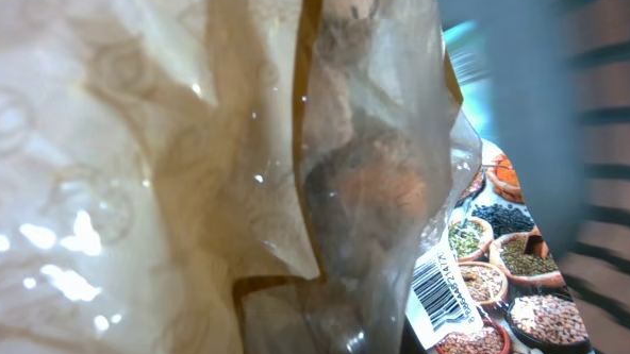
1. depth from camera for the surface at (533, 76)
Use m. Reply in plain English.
The z-distance from the camera to the surface at (533, 76) is 0.213 m.
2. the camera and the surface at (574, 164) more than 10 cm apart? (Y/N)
Y
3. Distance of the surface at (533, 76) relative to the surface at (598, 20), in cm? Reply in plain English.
The direct distance between the surface at (598, 20) and the surface at (533, 76) works out to 4.0 cm.
